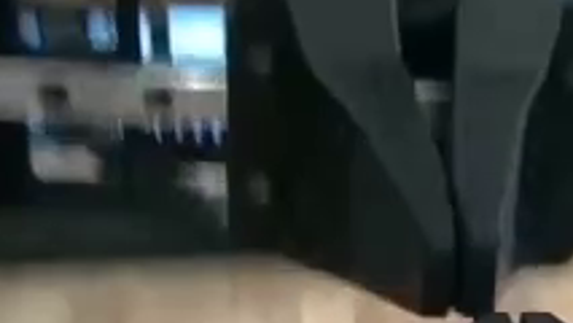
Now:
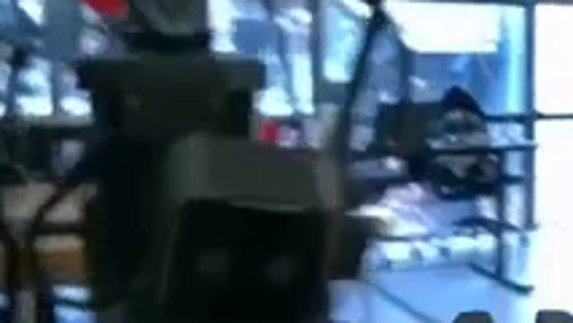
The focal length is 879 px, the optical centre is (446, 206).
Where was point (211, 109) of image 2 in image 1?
moved
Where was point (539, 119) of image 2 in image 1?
out of view
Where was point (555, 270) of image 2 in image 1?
out of view
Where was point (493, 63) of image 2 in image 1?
out of view
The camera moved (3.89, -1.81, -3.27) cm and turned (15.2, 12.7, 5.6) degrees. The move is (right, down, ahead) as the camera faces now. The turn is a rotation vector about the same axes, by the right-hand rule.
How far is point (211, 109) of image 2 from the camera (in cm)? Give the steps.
Same point in image 1: it moved, so can't triangulate
Depth by eye ≈ 28.3 cm
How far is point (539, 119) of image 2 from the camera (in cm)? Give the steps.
Same point in image 1: out of view, so can't triangulate
Depth by eye ≈ 500.0 cm
